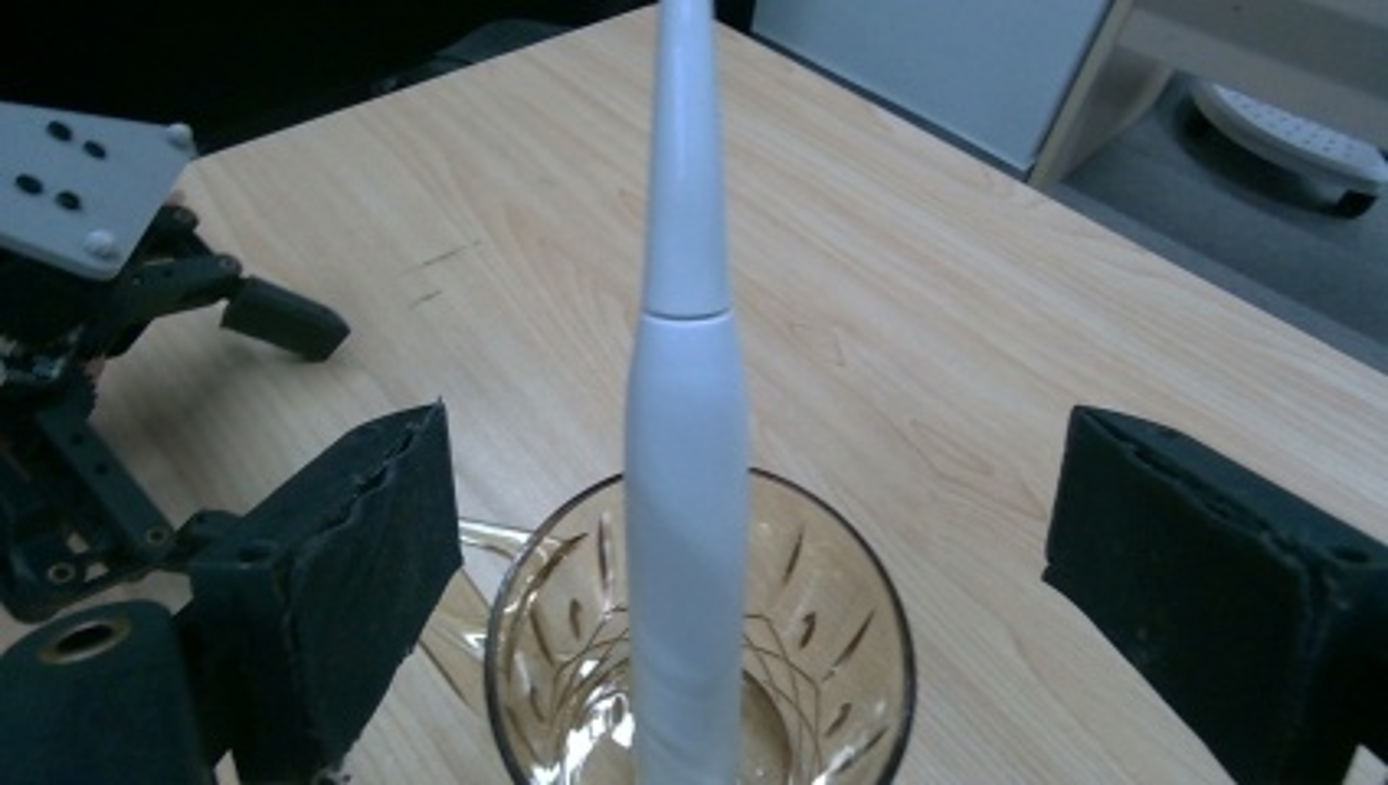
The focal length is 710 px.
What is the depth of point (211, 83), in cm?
111.5
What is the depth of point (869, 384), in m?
0.296
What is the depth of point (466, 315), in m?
0.304
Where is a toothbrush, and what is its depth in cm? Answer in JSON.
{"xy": [685, 394], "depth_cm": 11.8}
